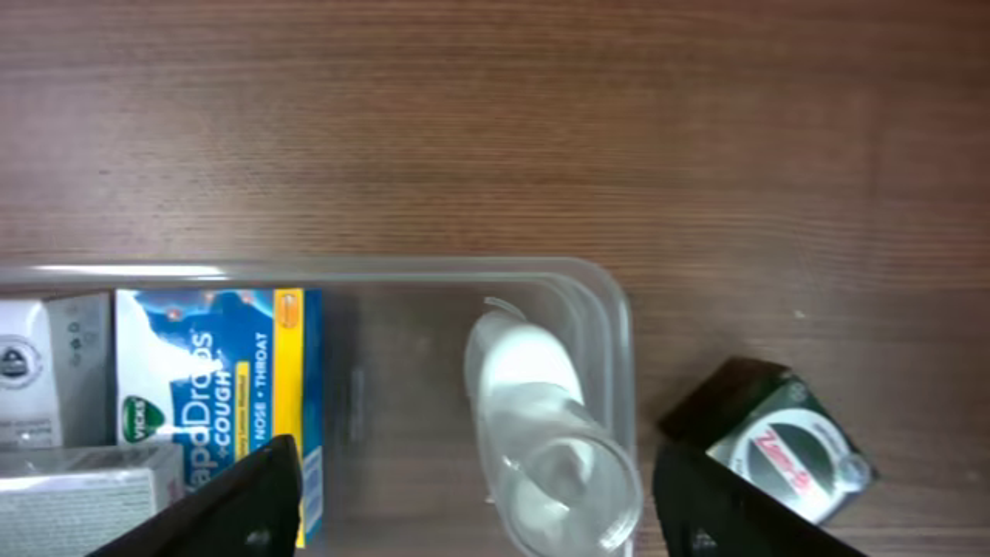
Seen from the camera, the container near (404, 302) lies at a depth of 0.249m.
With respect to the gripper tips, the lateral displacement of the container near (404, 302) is 0.043m to the left.
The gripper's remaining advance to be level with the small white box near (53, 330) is 0.102m.
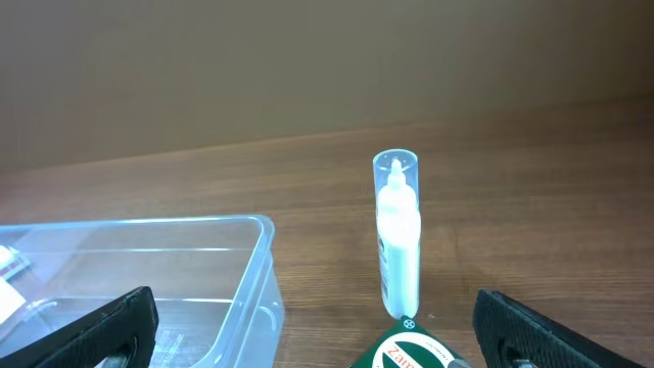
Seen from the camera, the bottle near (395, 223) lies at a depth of 0.215m.
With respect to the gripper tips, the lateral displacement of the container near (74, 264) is 0.248m to the left.
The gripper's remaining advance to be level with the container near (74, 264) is 0.188m.
